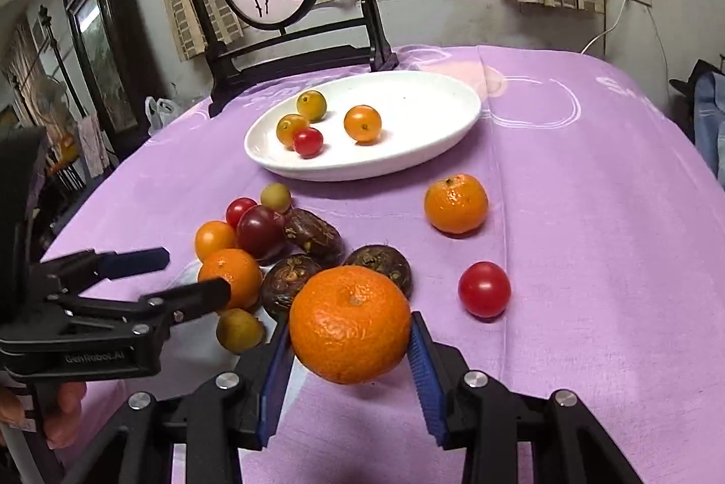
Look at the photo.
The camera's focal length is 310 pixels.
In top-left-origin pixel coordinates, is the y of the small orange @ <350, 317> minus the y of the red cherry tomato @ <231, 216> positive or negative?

positive

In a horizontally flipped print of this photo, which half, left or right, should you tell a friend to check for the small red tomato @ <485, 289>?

left

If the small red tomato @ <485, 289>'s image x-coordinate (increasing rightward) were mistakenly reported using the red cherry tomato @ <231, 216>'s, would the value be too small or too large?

too small

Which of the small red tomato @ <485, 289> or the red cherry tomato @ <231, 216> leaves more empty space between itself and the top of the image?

the small red tomato

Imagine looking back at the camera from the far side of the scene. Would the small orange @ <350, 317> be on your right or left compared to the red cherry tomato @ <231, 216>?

left

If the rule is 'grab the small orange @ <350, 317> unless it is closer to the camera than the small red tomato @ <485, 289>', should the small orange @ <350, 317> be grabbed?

no

